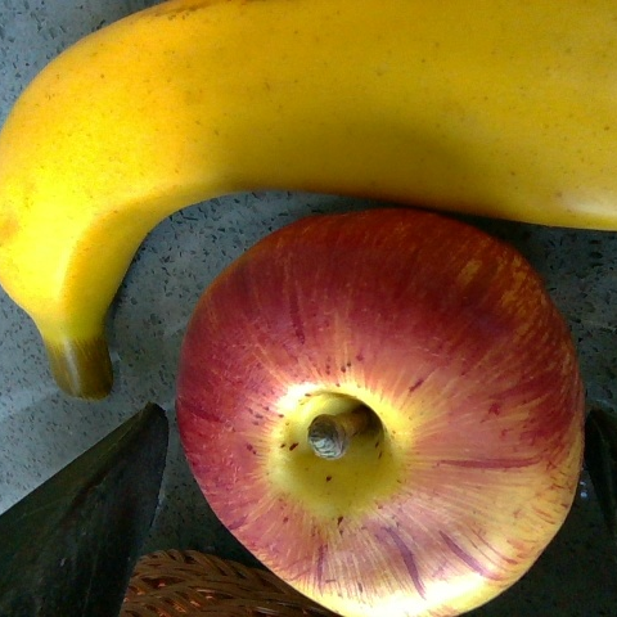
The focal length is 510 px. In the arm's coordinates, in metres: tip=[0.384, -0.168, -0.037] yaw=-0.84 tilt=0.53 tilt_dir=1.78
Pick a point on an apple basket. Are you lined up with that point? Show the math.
Apple basket: pixel (174, 584)
Where the gripper would land: (367, 423)
Offset right in the picture ≈ -0.070 m
Offset up in the picture ≈ -0.082 m
Picture right, in the arm's axes = (cos(yaw), sin(yaw)) = (cos(-0.84), sin(-0.84)) = (0.667, -0.745)
Picture up, in the arm's axes = (-sin(yaw), cos(yaw)) = (0.745, 0.667)
Move = offset right * picture right + offset up * picture up = -0.070 * (0.667, -0.745) + (-0.082) * (0.745, 0.667) = (-0.108, -0.003) m
New position = tip + move = (0.384, -0.168) + (-0.108, -0.003) = (0.276, -0.171) m
Length of the move = sqrt((-0.108)^2 + (-0.003)^2) = 0.108 m
Lined up (within 0.02 m)? 0.108 >= 0.02, so no
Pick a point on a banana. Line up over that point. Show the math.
Banana: pixel (582, 115)
Where the gripper would land: (367, 423)
Offset right in the picture ≈ 0.030 m
Offset up in the picture ≈ 0.056 m
Picture right, in the arm's axes = (cos(yaw), sin(yaw)) = (cos(-0.84), sin(-0.84)) = (0.667, -0.745)
Picture up, in the arm's axes = (-sin(yaw), cos(yaw)) = (0.745, 0.667)
Move = offset right * picture right + offset up * picture up = 0.030 * (0.667, -0.745) + 0.056 * (0.745, 0.667) = (0.062, 0.015) m
New position = tip + move = (0.384, -0.168) + (0.062, 0.015) = (0.446, -0.153) m
Length of the move = sqrt(0.062^2 + 0.015^2) = 0.064 m
Lined up before moving (within 0.02 m)? 0.064 >= 0.02, so no
